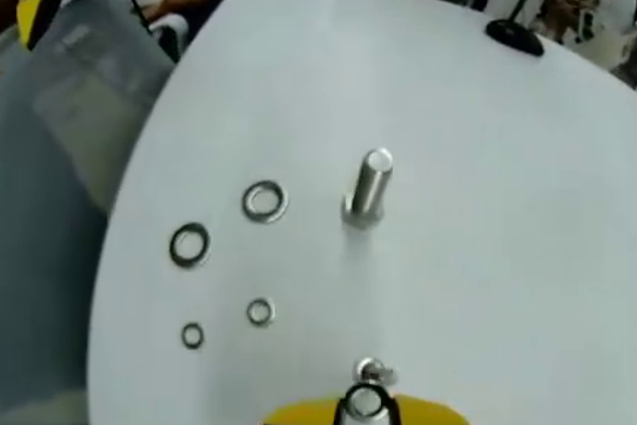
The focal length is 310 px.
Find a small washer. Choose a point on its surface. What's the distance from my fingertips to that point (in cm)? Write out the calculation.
Where the fingertips would meet: pixel (366, 402), depth ≈ 12.5 cm
Small washer: pixel (265, 186), depth ≈ 23.3 cm
Ahead = object depth - fingertip depth = 23.3 - 12.5 = 10.8 cm
Right of the fingertips ≈ -7.6 cm
Down from the fingertips ≈ -12.0 cm
Distance = √(ahead² + right² + down²) = √(10.8² + (-7.6)² + (-12.0)²) = 17.8 cm
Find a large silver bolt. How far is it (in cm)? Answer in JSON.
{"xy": [364, 205], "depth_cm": 21.1}
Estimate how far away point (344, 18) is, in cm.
32.6
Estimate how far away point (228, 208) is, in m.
0.22
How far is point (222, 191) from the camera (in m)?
0.23
